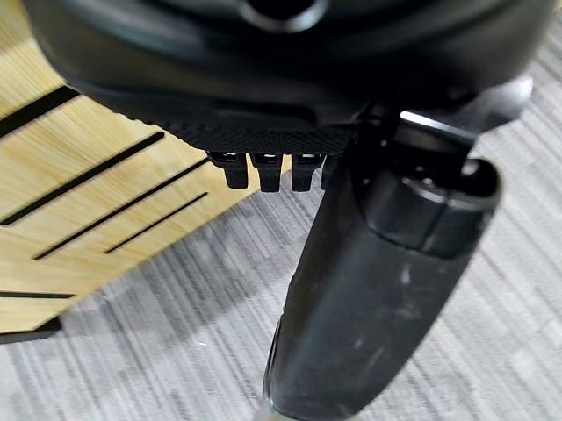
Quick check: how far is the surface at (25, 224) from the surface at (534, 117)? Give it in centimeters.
110.9
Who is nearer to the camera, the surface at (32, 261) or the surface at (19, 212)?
surface at (19, 212)
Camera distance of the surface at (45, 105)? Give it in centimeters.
20.1
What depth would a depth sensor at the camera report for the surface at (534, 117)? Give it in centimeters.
74.3
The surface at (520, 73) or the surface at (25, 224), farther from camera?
surface at (25, 224)
